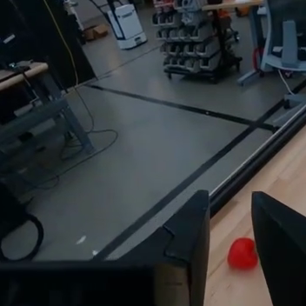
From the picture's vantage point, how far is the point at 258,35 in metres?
2.83

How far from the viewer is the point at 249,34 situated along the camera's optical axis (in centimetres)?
396.3

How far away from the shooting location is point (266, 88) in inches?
105.19

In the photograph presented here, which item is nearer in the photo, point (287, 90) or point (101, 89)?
point (287, 90)

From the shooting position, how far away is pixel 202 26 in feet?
9.80

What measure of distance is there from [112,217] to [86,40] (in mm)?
5591

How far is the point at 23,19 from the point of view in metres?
4.09

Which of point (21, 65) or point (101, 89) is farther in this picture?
point (101, 89)

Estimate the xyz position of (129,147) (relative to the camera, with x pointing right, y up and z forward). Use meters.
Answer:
(-0.203, 0.051, 2.646)

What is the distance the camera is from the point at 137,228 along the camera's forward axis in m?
1.73

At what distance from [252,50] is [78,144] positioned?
240.1 cm

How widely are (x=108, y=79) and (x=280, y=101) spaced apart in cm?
317.5

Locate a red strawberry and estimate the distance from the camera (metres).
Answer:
(242, 253), 0.325 metres

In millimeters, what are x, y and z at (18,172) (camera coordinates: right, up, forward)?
(-1258, -189, 2955)

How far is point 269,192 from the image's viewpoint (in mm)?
420

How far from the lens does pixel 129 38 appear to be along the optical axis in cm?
598.4

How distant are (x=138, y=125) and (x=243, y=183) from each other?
256.4 cm

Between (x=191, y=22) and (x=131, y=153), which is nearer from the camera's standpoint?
(x=131, y=153)
